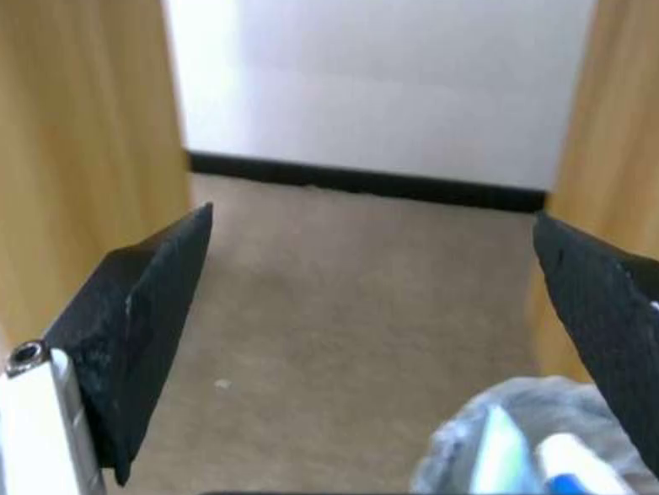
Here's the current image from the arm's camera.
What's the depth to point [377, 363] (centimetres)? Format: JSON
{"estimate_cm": 76.4}
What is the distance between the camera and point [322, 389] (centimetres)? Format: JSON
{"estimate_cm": 73.1}
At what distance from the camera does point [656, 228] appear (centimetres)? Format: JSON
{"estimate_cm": 41.2}
